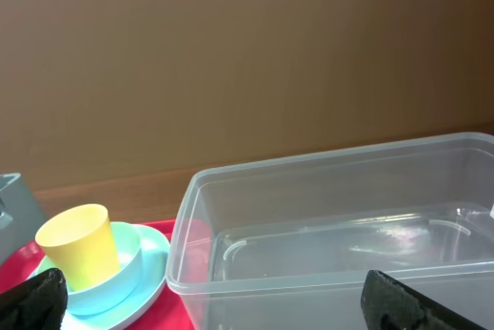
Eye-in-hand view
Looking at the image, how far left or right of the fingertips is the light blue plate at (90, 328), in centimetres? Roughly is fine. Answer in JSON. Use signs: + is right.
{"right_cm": -13}
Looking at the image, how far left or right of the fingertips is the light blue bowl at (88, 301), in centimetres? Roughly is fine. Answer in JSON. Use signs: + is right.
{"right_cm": -13}
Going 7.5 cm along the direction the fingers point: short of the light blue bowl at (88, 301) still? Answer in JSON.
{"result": true}
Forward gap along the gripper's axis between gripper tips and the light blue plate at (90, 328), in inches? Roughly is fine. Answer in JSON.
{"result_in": 6}
